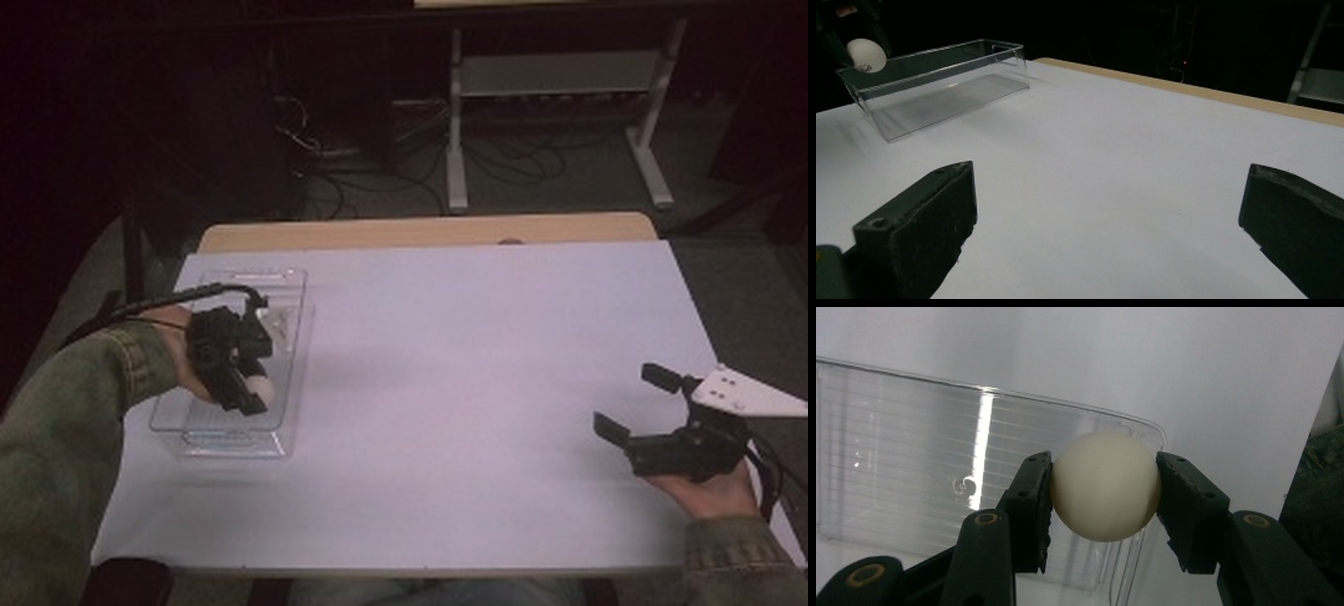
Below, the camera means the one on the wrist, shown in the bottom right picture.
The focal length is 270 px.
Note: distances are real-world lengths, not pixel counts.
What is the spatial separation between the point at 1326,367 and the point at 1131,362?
14.2 centimetres

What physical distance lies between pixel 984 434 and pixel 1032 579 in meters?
0.13

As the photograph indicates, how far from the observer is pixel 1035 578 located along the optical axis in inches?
9.37

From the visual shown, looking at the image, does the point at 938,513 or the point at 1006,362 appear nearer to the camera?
the point at 1006,362

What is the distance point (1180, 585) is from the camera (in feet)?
0.78

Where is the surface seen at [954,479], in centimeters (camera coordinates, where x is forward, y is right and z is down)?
(22.3, -10.5, 1.9)

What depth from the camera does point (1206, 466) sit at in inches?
8.44

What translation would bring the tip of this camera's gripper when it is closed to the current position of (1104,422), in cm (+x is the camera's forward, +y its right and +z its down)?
(9.6, 0.9, -3.4)

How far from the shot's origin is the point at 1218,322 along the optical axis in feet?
0.63

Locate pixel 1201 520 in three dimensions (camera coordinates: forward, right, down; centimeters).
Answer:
(6.3, 2.8, 1.5)

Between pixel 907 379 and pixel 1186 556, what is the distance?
0.757ft

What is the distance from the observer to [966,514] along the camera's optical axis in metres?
0.23

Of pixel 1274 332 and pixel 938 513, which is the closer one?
pixel 1274 332

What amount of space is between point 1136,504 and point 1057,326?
0.542 ft

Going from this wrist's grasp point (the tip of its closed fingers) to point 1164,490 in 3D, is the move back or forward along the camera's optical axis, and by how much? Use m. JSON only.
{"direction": "back", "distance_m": 0.030}

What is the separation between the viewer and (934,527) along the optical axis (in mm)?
233

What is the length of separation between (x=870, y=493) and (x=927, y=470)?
0.06 metres

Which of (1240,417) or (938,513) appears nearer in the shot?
(1240,417)

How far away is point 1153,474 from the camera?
0.272 feet

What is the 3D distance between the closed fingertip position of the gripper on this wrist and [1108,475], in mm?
36

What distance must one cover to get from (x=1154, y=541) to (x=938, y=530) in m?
0.19

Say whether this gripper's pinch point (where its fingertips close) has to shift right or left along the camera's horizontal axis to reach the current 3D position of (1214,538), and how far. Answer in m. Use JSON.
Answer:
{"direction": "right", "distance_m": 0.022}

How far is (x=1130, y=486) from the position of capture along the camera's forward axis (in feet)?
0.26

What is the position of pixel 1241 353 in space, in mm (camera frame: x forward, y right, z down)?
(197, 118, -75)

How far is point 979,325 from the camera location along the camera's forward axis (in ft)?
0.66
